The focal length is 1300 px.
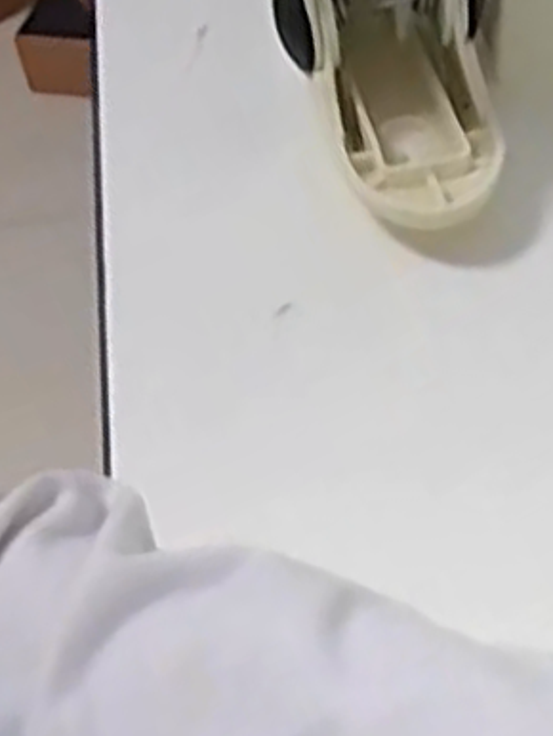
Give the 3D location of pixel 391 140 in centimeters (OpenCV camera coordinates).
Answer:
(3.8, -7.4, 42.8)

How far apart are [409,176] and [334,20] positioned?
2.20 inches

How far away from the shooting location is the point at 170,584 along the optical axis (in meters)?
0.24

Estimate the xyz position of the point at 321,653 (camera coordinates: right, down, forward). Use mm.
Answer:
(7, 47, 210)

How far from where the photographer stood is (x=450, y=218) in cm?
37.9

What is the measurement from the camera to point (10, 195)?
1.57 meters

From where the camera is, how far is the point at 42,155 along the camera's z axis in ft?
5.24

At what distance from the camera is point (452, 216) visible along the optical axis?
37.9cm

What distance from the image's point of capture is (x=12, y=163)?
1609 mm

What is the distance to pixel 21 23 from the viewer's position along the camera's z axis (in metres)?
1.64

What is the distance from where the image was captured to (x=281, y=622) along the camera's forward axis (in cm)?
21.9

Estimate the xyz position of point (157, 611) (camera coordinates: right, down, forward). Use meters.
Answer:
(-0.021, 0.043, 0.231)

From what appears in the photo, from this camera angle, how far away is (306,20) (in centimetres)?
41.2
